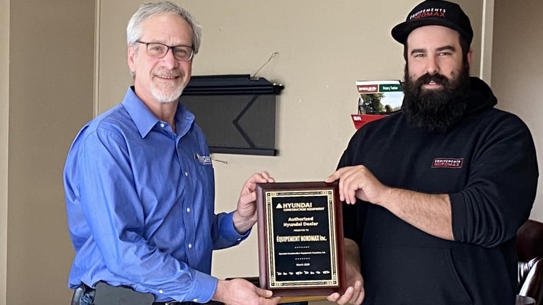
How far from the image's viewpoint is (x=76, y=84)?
413 cm

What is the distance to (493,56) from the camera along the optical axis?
5688mm

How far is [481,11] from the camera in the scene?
10.3 ft

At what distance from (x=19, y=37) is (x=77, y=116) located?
2.09 ft

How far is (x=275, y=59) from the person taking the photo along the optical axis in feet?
11.8

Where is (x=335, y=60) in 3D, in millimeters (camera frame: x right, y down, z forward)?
(335, -485, 3387)

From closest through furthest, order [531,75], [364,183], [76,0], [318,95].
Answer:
[364,183] → [318,95] → [76,0] → [531,75]

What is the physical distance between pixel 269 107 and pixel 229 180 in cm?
52

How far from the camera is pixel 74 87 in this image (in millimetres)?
4121

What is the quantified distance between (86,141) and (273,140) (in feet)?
6.44

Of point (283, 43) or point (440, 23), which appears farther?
point (283, 43)

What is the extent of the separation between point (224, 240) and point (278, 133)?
4.88 ft

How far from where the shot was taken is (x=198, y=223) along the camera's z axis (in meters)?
1.87

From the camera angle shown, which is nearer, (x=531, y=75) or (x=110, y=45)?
(x=110, y=45)

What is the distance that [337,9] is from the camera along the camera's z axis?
338 centimetres

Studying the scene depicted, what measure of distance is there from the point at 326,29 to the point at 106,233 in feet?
6.82

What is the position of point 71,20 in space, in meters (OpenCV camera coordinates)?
(-1.26, -0.83, 4.07)

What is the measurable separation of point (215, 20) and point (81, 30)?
0.94 metres

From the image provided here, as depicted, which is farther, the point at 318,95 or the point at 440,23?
the point at 318,95

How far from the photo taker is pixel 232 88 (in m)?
3.69

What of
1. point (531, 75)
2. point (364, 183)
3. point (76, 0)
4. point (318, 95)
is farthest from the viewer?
point (531, 75)

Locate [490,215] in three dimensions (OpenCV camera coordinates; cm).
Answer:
(56, 16, 164)

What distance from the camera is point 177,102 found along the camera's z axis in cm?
195
